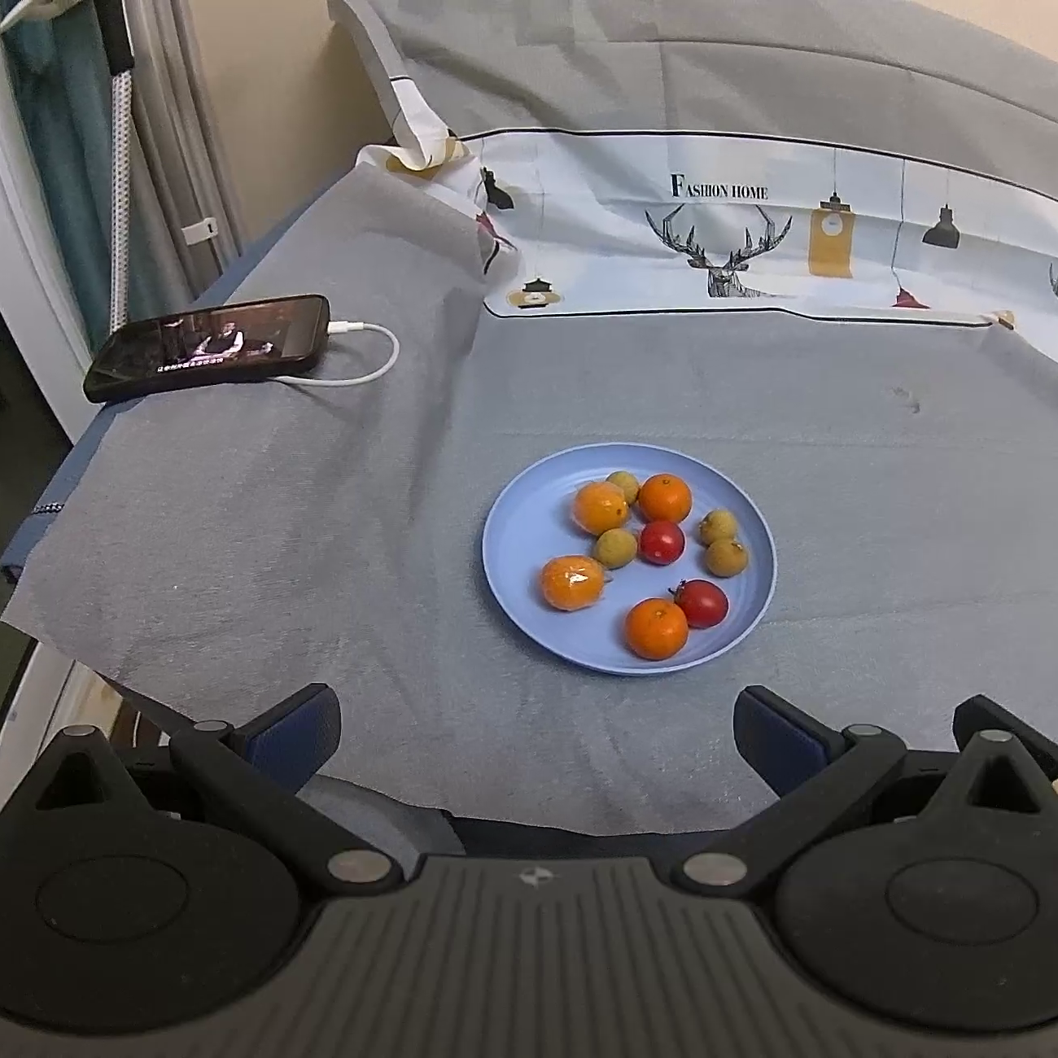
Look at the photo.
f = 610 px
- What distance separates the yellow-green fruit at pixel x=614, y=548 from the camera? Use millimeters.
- It's 402 millimeters away.
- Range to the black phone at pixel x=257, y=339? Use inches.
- Close to 12.6 inches.
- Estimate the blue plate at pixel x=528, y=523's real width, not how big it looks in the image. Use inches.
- It measures about 7.8 inches.
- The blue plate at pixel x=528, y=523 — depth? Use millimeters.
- The depth is 429 millimeters.
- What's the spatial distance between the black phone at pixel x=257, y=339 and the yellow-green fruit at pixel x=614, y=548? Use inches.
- approx 10.5 inches
